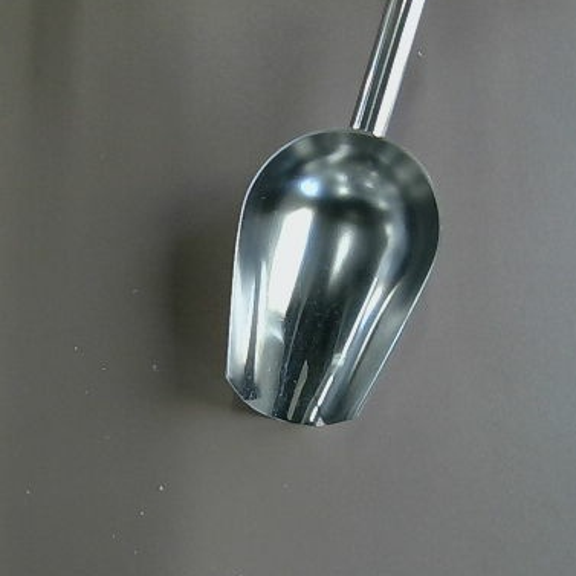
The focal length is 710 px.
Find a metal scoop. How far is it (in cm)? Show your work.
Location: (339, 223)
Endpoints: (249, 190), (436, 209)
Apparent size = √((436 - 249)² + (209 - 190)²) = 188 px
Physical size ≈ 9.1 cm
Distance = focal length · physical size / apparent size = 710 · 9.1 / 188 = 34.4 cm
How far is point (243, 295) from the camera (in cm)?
35.2
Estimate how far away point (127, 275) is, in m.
0.381
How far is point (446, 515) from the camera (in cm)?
36.5
